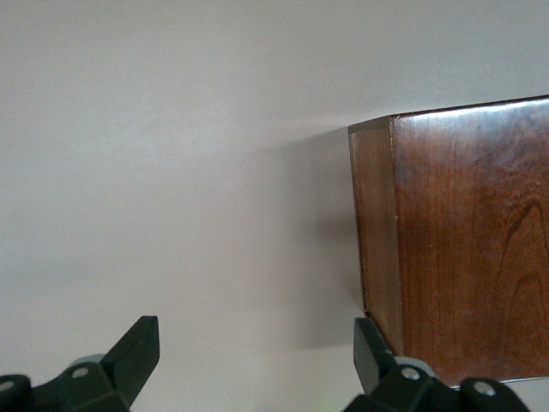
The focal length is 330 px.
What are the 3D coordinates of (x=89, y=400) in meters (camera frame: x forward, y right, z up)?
(0.085, -0.048, -0.049)

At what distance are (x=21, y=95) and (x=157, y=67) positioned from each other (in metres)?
0.24

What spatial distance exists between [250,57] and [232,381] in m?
0.61

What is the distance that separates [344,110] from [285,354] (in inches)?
18.48

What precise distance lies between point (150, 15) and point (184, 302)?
50.2 cm

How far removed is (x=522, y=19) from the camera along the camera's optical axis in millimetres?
536

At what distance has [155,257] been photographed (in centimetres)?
61.3

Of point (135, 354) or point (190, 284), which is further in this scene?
point (190, 284)

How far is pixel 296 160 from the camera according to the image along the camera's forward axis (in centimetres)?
58.0

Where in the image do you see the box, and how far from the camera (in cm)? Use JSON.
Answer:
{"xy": [454, 241], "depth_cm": 38.4}

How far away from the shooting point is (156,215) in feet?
1.97

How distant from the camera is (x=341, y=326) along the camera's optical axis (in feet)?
2.09

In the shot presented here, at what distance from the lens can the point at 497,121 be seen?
36.0 centimetres

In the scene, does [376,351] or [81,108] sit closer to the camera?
[376,351]

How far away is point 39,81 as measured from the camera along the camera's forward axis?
557 mm

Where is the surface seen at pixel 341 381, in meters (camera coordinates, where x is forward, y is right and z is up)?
(0.659, 0.129, -0.342)

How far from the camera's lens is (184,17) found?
0.54 m

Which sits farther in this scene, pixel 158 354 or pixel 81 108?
pixel 81 108
